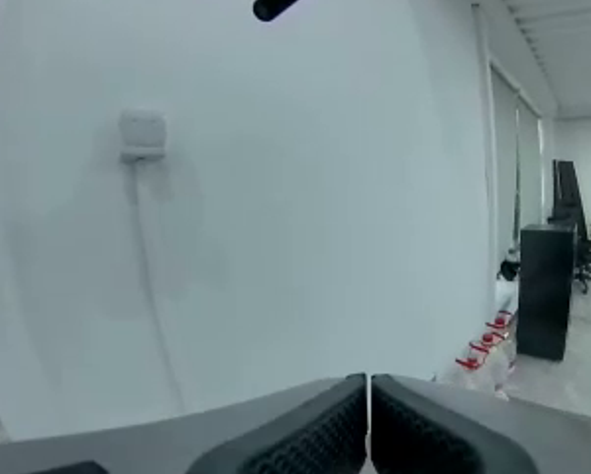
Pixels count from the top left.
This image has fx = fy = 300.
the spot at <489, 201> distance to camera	1.68 m
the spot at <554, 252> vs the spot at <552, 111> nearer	the spot at <554, 252>
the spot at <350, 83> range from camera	0.84 m
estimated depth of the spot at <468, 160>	1.43 m
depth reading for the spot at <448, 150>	1.27 m
